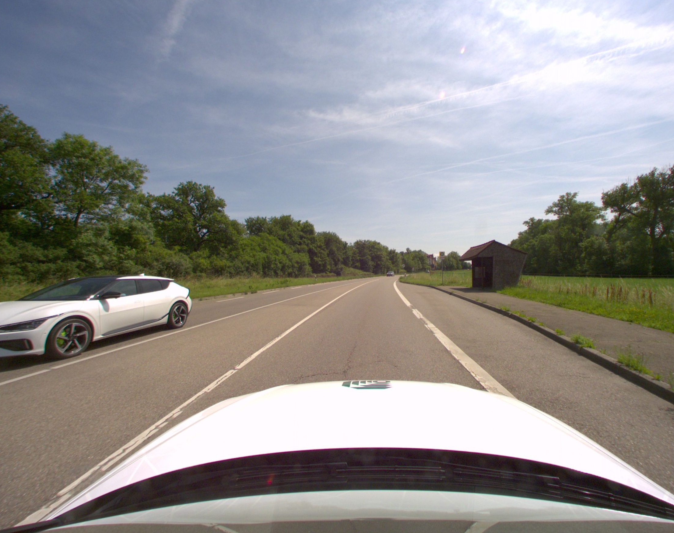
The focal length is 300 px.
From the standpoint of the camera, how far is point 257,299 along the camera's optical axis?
60.8 feet

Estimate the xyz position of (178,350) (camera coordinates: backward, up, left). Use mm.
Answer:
(-6372, -1698, 3218)

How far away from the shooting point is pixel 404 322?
28.2 feet

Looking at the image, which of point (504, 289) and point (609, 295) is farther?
point (504, 289)

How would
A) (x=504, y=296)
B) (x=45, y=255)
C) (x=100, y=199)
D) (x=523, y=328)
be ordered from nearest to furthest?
1. (x=523, y=328)
2. (x=504, y=296)
3. (x=45, y=255)
4. (x=100, y=199)

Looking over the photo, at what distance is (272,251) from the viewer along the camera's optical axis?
145 feet

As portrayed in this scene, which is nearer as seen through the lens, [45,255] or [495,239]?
[495,239]

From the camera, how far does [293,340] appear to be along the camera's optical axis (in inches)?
269

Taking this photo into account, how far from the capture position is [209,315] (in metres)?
11.7

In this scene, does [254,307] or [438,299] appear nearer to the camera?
[254,307]

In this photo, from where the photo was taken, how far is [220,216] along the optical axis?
35.8 m

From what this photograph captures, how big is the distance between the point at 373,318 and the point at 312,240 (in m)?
52.8

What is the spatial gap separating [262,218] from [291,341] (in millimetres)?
48861

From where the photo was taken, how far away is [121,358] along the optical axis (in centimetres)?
587

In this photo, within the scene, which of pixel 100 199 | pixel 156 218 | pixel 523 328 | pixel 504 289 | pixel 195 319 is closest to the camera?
pixel 523 328

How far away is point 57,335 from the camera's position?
6066 mm

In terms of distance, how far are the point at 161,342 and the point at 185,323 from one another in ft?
7.36

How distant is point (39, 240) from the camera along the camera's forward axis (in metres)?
23.6

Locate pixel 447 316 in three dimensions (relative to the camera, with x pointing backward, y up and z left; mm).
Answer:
(-9550, -1650, -3715)

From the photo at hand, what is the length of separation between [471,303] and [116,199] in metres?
29.7

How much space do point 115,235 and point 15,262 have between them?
748 cm

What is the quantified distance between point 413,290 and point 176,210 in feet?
91.0

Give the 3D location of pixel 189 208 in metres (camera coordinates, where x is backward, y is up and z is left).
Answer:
(-35.15, 6.46, 16.55)
